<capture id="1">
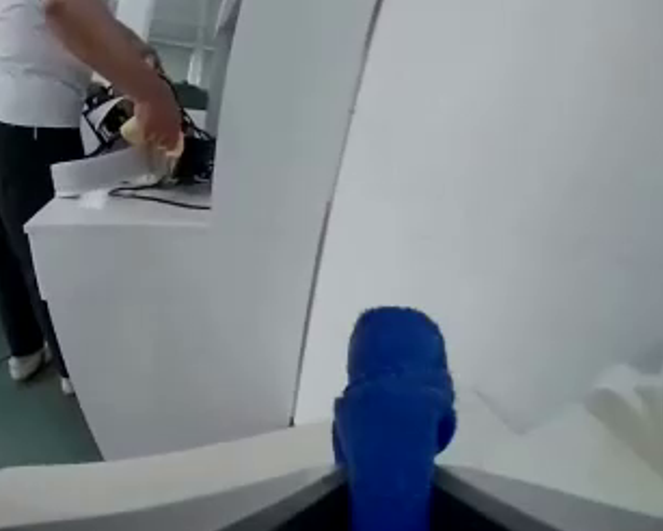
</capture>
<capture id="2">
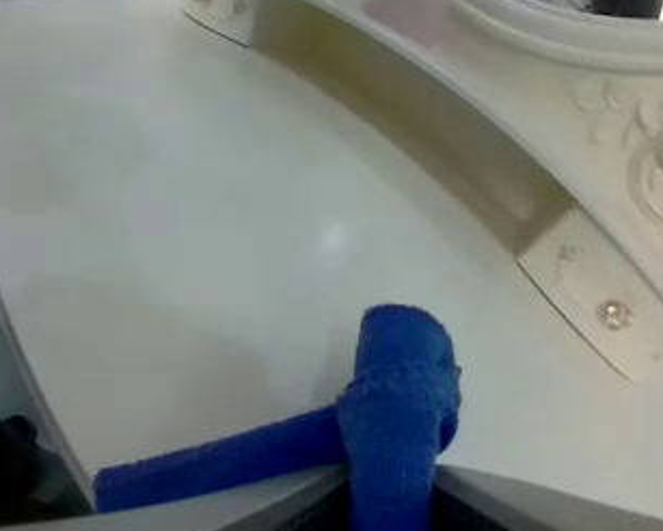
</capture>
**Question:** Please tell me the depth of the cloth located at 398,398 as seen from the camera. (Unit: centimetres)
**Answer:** About 8.9 cm from the camera.

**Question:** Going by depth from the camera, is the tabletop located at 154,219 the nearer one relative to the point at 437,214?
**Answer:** Yes.

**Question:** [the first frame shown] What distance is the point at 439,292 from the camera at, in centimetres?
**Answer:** 40.9 cm, roughly.

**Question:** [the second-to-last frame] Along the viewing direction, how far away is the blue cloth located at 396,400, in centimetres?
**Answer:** Looks like 8.8 cm.

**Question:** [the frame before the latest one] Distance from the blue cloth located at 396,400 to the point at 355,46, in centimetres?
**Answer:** 69.2 cm or so.

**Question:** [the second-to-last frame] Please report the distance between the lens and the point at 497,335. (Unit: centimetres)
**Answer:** Around 31.7 cm.

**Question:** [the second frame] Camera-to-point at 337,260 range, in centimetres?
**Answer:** 18.4 cm, roughly.

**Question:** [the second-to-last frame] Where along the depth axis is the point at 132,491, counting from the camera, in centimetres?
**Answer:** It's 17.7 cm away.

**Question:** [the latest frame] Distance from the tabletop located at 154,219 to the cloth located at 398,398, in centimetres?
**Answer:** Close to 14.2 cm.

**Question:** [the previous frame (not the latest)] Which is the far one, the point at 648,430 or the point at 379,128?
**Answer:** Farther: the point at 379,128

